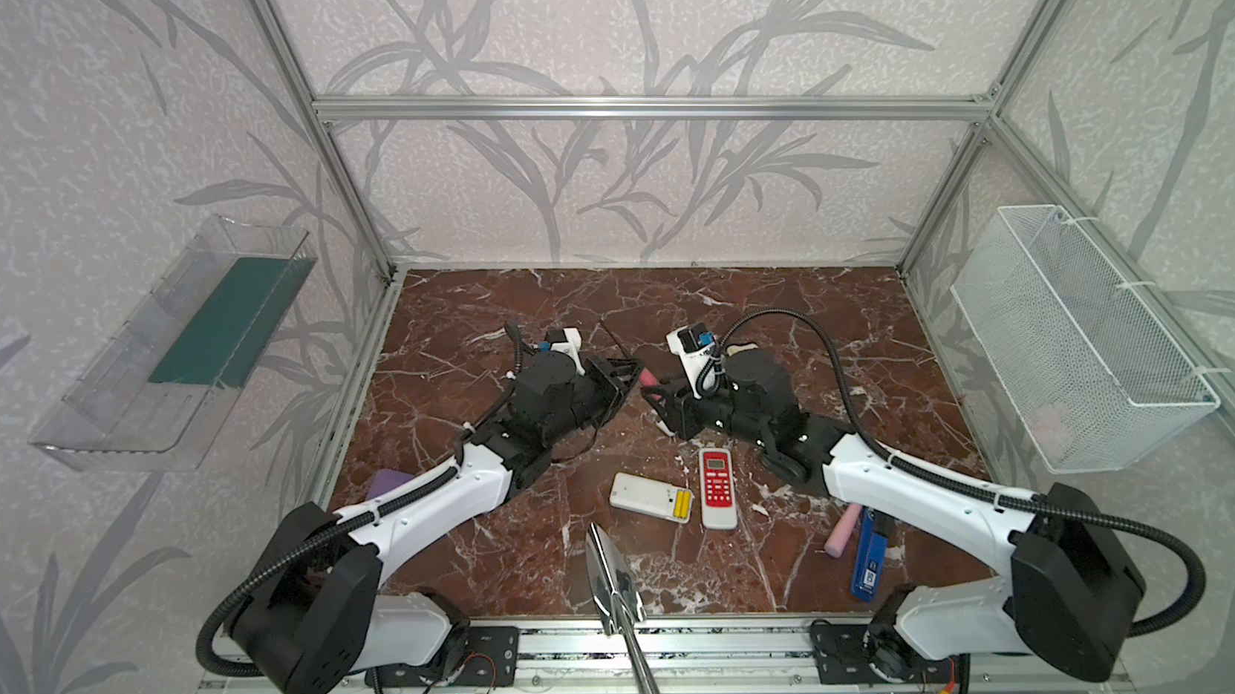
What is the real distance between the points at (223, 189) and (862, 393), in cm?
111.3
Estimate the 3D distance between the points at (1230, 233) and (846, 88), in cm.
55.5
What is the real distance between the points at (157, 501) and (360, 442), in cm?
31.8
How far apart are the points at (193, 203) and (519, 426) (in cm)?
54.1
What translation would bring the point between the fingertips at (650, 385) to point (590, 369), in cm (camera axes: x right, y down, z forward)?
-8.6, -3.1, -7.0
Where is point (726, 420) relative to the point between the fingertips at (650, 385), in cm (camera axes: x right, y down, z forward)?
9.1, 3.0, -10.9
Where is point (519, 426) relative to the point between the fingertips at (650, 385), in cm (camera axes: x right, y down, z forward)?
-16.7, 3.1, -14.4
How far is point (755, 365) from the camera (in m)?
0.630
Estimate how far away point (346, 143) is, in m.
1.039
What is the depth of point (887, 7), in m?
0.870
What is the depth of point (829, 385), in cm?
105.5
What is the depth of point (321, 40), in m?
0.897
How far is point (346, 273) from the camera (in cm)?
113.8
